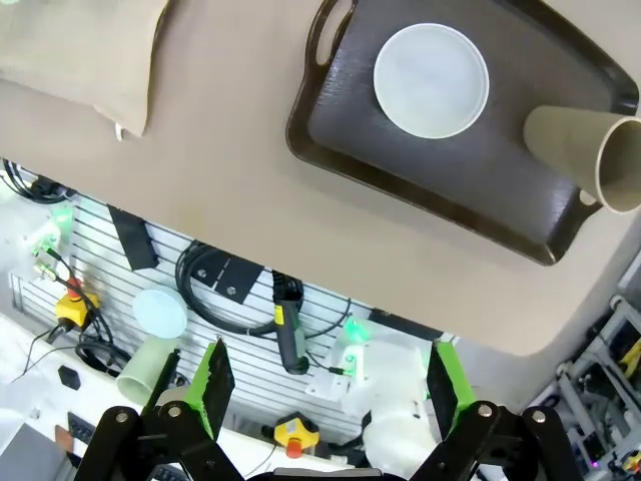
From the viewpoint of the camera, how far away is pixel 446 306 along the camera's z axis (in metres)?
0.489

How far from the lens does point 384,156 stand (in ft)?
1.298

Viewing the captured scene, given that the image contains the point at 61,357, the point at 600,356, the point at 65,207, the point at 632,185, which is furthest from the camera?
the point at 600,356

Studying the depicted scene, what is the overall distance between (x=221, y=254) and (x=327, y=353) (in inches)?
11.56

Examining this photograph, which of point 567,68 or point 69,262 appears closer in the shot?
point 567,68

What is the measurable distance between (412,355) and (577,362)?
1622 millimetres

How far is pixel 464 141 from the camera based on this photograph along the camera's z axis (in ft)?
1.247

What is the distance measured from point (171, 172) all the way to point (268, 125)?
0.137 meters

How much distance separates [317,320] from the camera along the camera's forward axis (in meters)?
0.688

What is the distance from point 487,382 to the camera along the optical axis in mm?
1754

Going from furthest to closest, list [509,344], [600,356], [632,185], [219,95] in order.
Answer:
[600,356]
[509,344]
[219,95]
[632,185]

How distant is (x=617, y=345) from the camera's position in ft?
4.593

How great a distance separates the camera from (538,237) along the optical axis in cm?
43.0

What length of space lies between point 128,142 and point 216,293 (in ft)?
1.134

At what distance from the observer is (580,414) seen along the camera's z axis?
4.786 feet

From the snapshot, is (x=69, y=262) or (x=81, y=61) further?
(x=69, y=262)

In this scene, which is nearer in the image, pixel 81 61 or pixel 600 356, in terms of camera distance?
pixel 81 61

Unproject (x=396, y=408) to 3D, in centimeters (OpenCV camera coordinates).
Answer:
(11.9, 25.2, 53.8)

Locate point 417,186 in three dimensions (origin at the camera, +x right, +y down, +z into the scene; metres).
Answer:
(0.111, -0.075, 0.408)

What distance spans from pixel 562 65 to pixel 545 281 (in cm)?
30.3

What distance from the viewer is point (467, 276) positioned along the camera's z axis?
1.529ft

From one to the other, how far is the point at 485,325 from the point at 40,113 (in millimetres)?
728

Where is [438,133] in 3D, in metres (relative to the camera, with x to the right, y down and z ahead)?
(0.113, -0.114, 0.328)
